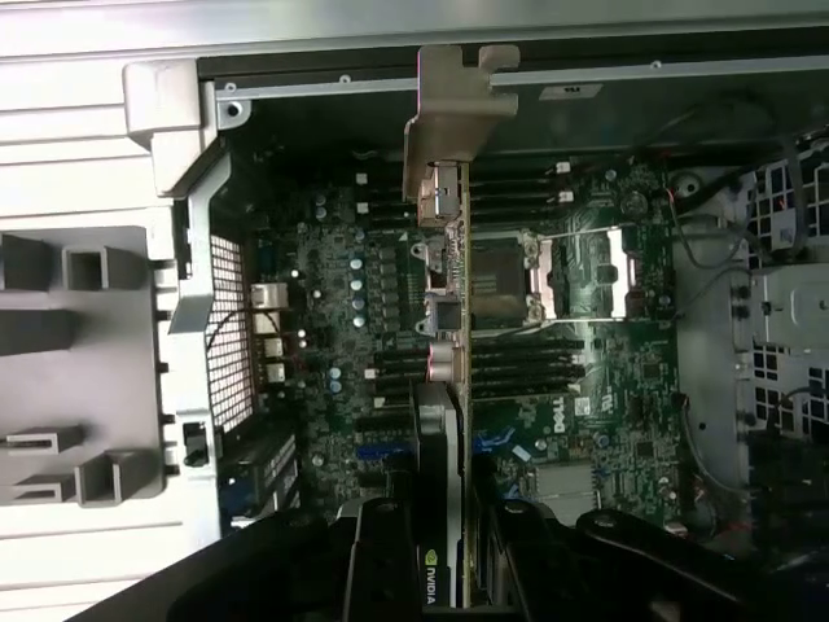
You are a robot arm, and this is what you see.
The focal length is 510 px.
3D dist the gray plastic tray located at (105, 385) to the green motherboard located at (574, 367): 13.8 in
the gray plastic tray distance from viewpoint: 15.1 in
